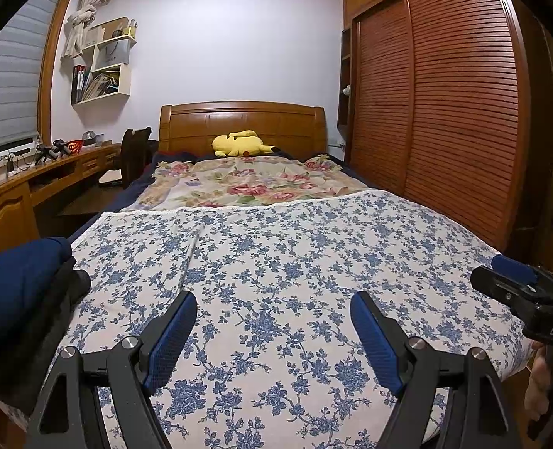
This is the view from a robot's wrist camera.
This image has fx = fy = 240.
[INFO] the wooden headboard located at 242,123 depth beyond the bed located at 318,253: 1154 millimetres.
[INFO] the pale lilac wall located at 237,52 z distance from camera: 1563 millimetres.
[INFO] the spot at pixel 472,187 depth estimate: 678 millimetres.
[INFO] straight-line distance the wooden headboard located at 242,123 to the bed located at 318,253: 1485 millimetres.
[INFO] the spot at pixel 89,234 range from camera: 588 millimetres.
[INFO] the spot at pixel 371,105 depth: 1330 millimetres.
